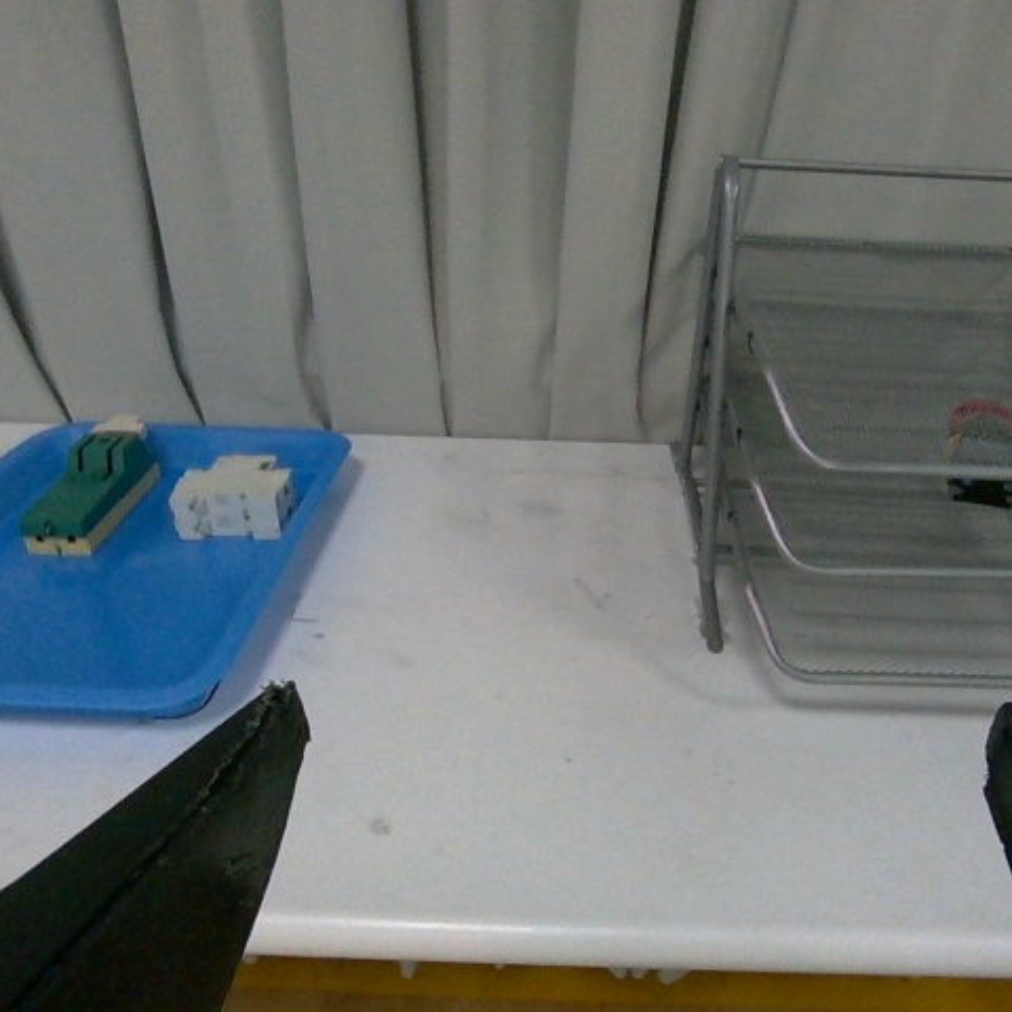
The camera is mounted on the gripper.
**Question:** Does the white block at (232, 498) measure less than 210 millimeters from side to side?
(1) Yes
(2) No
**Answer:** (1) Yes

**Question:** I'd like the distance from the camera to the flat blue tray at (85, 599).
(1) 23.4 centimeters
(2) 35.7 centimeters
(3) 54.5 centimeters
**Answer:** (3) 54.5 centimeters

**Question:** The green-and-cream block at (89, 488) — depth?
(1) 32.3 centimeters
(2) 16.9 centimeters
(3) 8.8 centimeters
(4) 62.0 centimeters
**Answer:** (4) 62.0 centimeters

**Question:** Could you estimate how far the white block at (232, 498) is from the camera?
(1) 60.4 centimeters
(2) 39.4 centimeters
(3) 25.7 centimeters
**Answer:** (1) 60.4 centimeters

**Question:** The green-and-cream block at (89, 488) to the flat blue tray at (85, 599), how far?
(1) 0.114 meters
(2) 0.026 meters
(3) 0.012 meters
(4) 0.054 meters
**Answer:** (1) 0.114 meters

